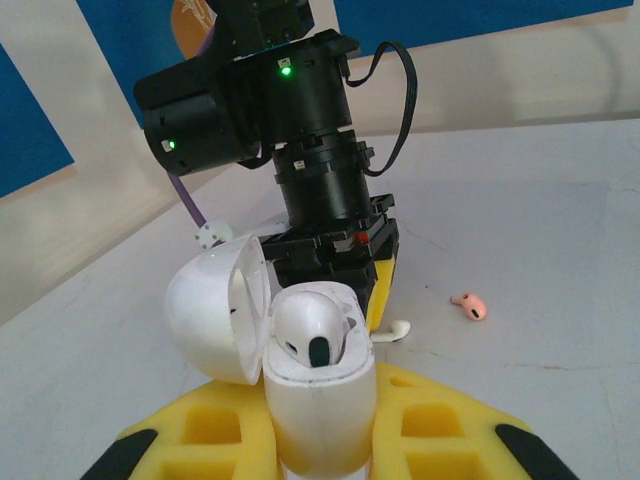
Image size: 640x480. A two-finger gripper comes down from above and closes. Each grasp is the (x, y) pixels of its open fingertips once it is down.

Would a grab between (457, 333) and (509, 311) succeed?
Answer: No

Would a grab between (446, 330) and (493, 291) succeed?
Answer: Yes

